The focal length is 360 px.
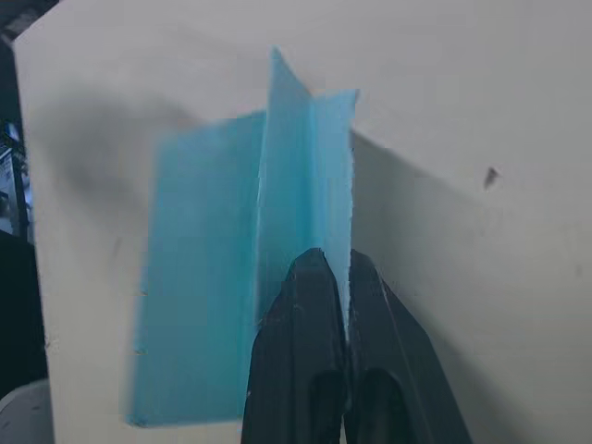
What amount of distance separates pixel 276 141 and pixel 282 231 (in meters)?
0.030

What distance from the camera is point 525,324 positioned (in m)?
0.089

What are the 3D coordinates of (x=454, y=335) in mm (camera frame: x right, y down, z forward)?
(41, 30, 93)

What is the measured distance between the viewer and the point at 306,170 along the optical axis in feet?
0.379

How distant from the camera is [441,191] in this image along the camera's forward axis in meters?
0.116

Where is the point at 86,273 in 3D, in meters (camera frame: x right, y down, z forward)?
(-0.101, 0.026, 0.173)

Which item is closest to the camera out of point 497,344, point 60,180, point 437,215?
point 497,344

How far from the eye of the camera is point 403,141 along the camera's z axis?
13.1 cm

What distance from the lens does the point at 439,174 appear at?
0.119 metres

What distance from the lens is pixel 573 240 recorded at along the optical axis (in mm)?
94

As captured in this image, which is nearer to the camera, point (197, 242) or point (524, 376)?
point (524, 376)

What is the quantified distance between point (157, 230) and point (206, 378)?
0.176 ft

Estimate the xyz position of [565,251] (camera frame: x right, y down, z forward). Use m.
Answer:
(0.070, 0.008, 0.094)

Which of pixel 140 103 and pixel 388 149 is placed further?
pixel 140 103

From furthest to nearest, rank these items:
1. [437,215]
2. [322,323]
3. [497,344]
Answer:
[437,215], [497,344], [322,323]

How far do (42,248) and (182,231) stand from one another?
0.132m

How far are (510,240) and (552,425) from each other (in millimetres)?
45

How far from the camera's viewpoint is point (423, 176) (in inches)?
4.77

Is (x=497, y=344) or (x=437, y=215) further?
(x=437, y=215)

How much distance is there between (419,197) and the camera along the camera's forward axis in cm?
11.8

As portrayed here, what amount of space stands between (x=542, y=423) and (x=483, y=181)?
0.216 feet

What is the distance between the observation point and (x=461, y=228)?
4.23 inches
